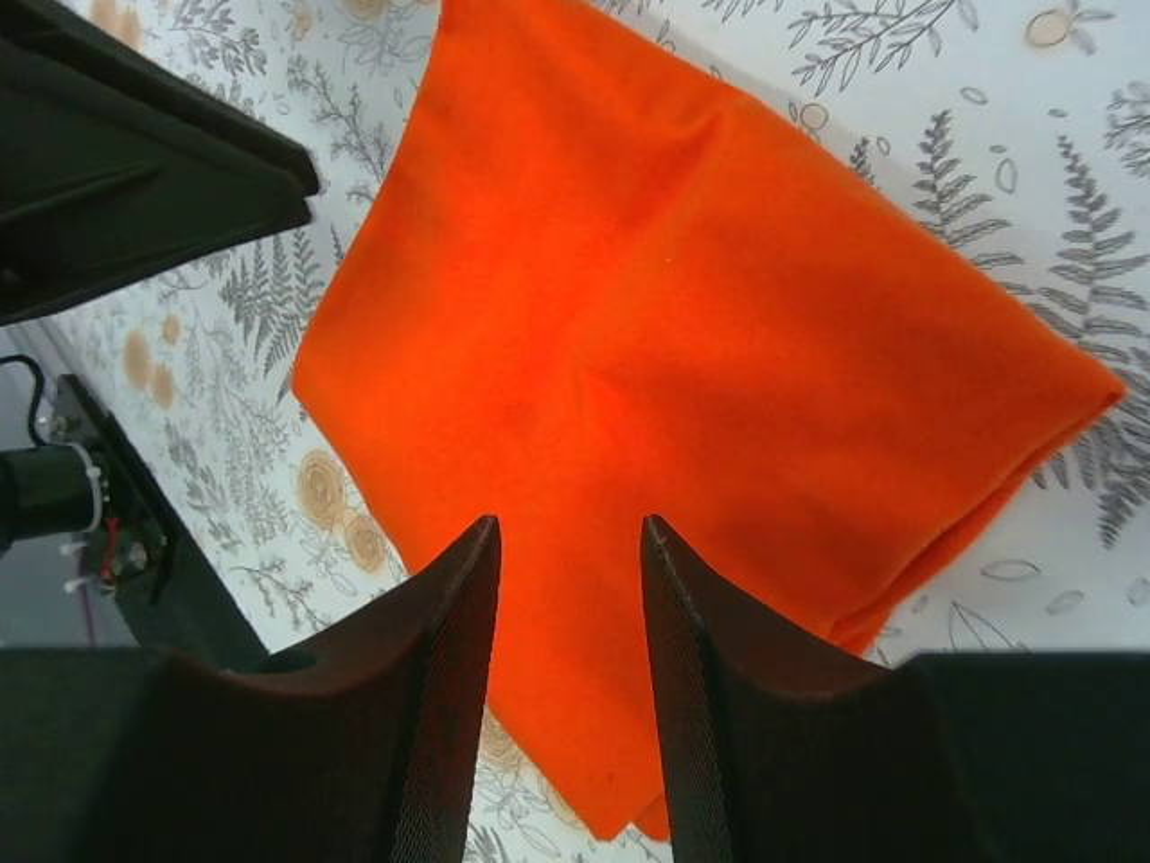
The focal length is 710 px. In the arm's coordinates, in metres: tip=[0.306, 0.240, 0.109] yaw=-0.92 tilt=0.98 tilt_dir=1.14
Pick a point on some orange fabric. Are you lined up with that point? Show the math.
Orange fabric: pixel (617, 304)
Spot straight below the gripper: (690, 500)
Gap right in the picture ≈ -0.028 m
Gap up in the picture ≈ 0.057 m
Picture right, in the arm's axes = (cos(yaw), sin(yaw)) = (cos(-0.92), sin(-0.92)) = (0.606, -0.796)
Picture up, in the arm's axes = (-sin(yaw), cos(yaw)) = (0.796, 0.606)
Move = gap right * picture right + gap up * picture up = -0.028 * (0.606, -0.796) + 0.057 * (0.796, 0.606) = (0.028, 0.057) m
New position = tip + move = (0.306, 0.240) + (0.028, 0.057) = (0.334, 0.297) m
Length of the move = sqrt(0.028^2 + 0.057^2) = 0.064 m
Lined up (within 0.02 m)? 0.064 >= 0.02, so no
